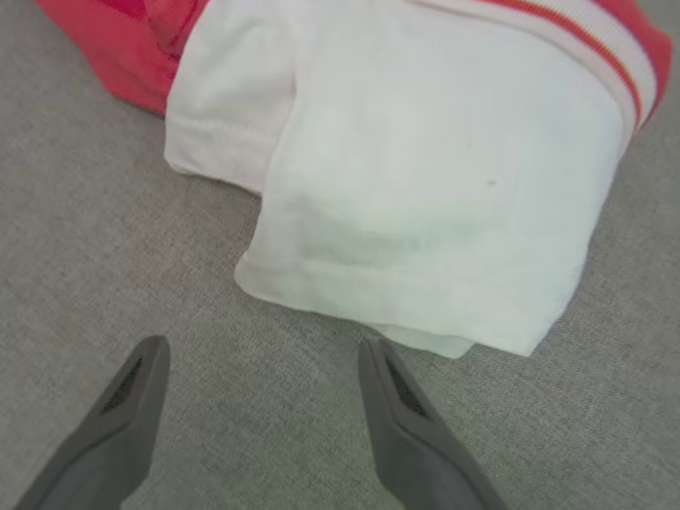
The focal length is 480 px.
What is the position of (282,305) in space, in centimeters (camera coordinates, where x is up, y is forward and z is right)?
(-1.8, 17.1, -2.0)

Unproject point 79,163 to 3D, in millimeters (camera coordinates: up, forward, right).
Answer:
(36, 173, -99)

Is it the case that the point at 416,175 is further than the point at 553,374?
No

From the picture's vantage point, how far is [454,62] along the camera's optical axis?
155mm

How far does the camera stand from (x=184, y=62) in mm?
143

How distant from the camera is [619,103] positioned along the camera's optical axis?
0.515 ft

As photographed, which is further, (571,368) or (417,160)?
(571,368)

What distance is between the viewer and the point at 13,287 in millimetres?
155

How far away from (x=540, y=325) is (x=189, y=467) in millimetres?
116

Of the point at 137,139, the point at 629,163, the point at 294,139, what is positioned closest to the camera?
the point at 294,139

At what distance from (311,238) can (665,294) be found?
143mm

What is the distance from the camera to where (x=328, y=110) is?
0.472 feet

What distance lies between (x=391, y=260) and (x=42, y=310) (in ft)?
0.394

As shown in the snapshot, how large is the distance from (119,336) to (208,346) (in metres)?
0.031

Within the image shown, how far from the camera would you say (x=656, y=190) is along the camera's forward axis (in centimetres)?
22.4

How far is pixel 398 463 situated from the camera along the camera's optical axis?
3.26 inches

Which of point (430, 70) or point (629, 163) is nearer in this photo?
point (430, 70)

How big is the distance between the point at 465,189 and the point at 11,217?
0.515 feet

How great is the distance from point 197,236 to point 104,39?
0.266 feet

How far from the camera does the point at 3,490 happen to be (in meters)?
0.137

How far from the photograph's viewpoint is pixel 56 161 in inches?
6.77

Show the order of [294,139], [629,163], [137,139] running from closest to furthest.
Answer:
1. [294,139]
2. [137,139]
3. [629,163]

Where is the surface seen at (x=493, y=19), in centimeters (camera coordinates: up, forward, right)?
(7.1, 15.7, 4.6)
